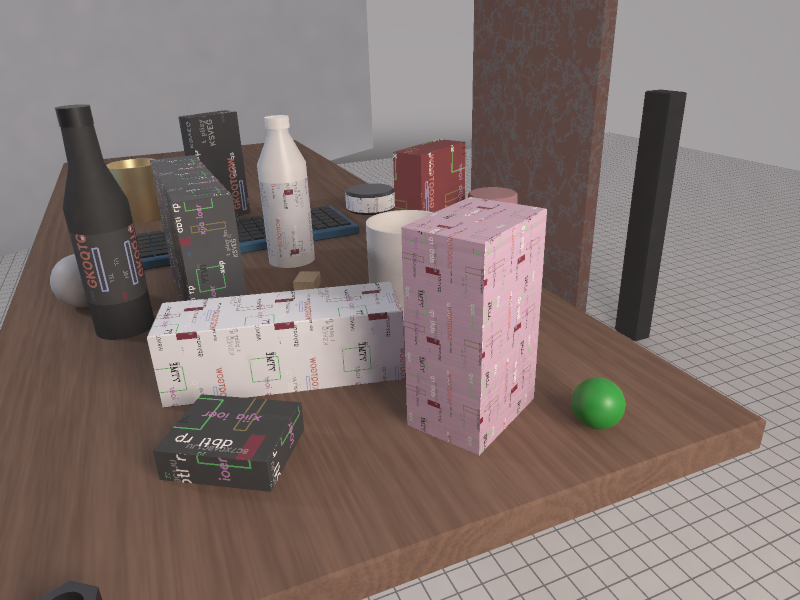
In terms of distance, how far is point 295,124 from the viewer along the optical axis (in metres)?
4.982

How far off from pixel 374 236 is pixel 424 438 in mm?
232

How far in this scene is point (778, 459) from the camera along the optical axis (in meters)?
1.640

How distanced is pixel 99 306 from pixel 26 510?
0.256 m

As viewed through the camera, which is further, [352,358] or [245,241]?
[245,241]

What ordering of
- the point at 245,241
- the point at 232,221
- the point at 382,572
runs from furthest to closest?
the point at 245,241 > the point at 232,221 > the point at 382,572

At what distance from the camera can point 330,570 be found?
361mm

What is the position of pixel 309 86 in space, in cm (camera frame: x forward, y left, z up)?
(502.5, 74.3, 175.2)

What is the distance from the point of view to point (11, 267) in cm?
318.1

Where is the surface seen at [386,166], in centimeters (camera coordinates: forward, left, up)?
(513.4, 11.3, 111.9)

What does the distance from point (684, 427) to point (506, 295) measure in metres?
0.185

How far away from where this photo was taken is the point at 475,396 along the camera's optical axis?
0.433m

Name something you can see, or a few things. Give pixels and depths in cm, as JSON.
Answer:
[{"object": "ball", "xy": [598, 403], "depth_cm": 45.5}, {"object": "cup", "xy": [137, 187], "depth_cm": 99.8}]

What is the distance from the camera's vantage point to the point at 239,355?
1.687 ft

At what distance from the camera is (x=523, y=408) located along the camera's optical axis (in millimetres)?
502

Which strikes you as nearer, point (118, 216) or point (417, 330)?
point (417, 330)

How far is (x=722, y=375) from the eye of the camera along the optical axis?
202.7 cm

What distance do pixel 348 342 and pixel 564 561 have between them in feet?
3.514
